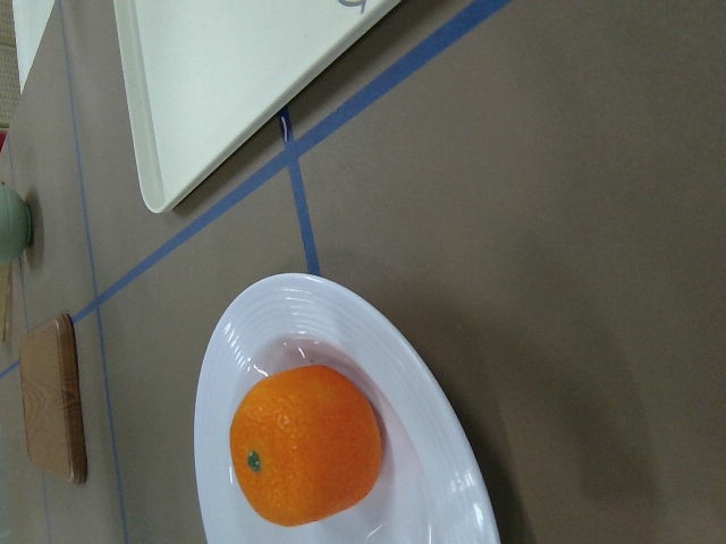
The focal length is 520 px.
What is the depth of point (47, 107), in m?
0.706
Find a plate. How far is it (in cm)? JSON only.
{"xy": [290, 320], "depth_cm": 24.7}
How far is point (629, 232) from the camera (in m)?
0.161
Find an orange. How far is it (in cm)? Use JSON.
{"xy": [303, 431], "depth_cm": 20.5}
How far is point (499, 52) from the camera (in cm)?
19.2
